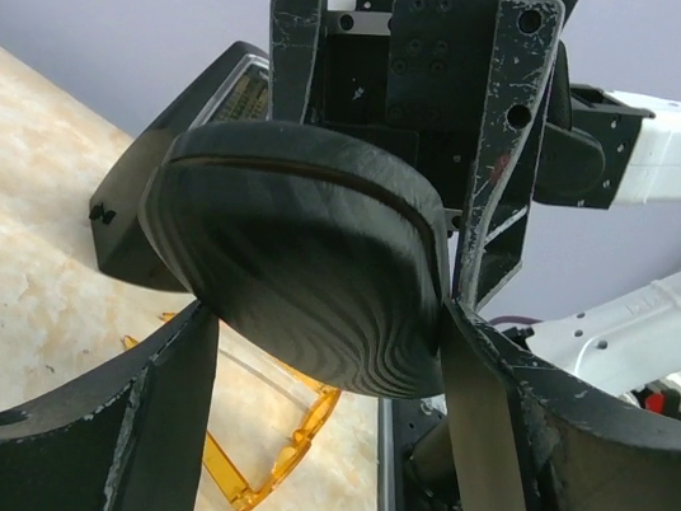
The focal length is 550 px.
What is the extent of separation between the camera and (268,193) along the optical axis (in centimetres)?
10.2

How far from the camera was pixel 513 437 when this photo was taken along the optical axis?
8.9 centimetres

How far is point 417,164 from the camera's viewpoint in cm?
22.7

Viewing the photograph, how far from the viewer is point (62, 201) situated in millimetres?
460

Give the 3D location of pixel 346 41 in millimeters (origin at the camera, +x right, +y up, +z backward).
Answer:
(2, 89, -226)

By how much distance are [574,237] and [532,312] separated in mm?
120

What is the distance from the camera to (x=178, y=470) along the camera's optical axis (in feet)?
0.355

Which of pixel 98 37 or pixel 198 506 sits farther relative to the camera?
pixel 98 37

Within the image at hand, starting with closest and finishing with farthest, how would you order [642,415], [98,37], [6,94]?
[642,415], [6,94], [98,37]

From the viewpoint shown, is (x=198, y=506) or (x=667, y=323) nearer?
(x=198, y=506)

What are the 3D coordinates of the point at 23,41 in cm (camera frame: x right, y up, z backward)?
(-38.0, 25.6, -63.7)

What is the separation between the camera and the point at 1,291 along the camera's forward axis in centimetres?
35.4

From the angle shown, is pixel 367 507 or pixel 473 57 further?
pixel 367 507

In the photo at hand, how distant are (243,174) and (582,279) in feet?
2.357

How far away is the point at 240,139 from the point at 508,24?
125 millimetres

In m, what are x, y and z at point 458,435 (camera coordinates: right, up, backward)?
(0.026, -0.040, -0.125)

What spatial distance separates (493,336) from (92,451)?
0.078 m

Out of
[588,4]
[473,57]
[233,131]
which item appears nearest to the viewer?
[233,131]

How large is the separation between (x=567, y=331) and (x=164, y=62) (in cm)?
52.4

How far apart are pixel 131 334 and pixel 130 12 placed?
0.412 meters

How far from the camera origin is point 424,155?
0.225 m

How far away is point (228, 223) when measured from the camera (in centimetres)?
10.4

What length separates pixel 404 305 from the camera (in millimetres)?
120
